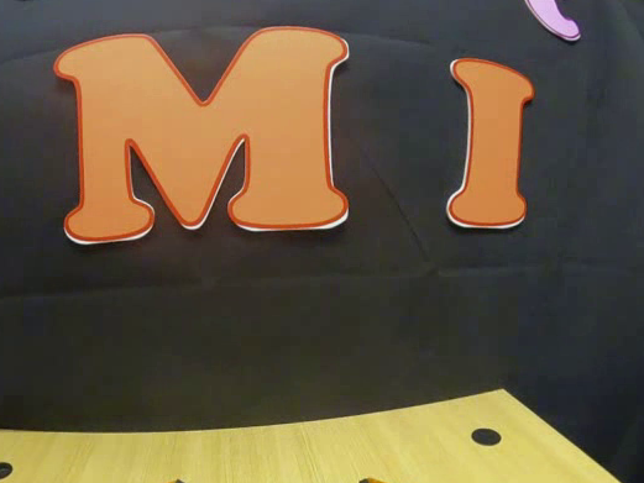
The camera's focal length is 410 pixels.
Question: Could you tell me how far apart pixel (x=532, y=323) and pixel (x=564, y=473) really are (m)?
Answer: Approximately 0.296 m.

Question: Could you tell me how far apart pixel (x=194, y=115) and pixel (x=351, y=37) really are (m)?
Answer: Approximately 0.216 m.

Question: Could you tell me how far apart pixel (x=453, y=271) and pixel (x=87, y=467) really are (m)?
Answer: Approximately 0.636 m.

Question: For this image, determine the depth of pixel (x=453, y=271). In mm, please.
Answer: 543 mm, roughly.

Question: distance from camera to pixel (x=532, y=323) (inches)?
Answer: Looks like 24.3 in.

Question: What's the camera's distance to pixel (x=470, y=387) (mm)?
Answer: The depth is 633 mm.

